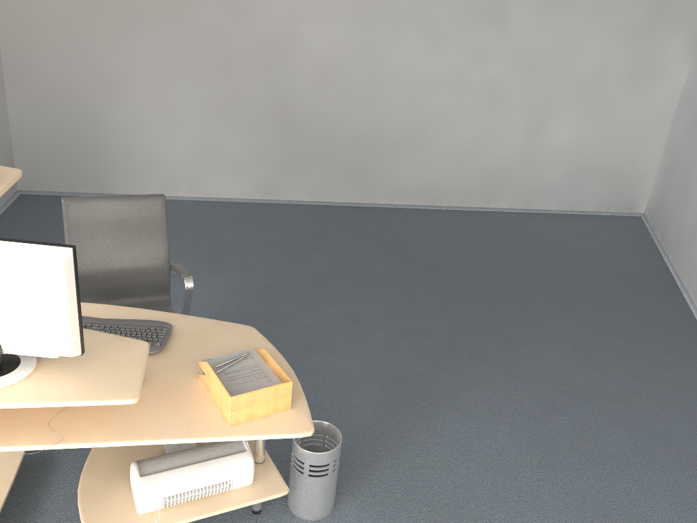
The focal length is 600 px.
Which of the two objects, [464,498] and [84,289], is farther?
[84,289]

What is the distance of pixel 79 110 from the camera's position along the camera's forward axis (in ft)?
18.7

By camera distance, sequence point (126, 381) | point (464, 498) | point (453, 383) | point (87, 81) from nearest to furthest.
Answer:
point (126, 381) → point (464, 498) → point (453, 383) → point (87, 81)

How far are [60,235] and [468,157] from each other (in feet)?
13.7

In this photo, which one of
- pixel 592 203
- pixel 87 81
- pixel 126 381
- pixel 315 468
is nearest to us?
pixel 126 381

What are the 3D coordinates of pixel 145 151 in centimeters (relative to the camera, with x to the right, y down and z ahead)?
(-201, -109, 598)

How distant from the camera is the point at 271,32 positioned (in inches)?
226

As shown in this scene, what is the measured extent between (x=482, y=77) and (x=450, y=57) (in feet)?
1.38

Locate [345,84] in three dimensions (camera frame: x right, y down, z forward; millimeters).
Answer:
(-31, -1782, 6068)

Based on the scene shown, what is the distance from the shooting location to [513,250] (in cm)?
584

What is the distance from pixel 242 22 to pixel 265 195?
1.72m

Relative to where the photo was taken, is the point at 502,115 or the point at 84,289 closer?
the point at 84,289

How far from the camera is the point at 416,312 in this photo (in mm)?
4444

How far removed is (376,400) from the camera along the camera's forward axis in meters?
3.42

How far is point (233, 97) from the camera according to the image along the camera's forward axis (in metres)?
5.92

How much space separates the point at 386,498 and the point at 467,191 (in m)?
4.62

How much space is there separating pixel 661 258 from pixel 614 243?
1.53ft

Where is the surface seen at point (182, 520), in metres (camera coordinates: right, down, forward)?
(-0.60, 0.94, 2.18)

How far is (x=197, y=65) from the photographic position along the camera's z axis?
574 cm

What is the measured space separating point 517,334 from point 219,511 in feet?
8.82

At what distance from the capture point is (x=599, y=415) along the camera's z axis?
138 inches

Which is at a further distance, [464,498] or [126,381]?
[464,498]

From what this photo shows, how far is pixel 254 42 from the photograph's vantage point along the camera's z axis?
5753 mm
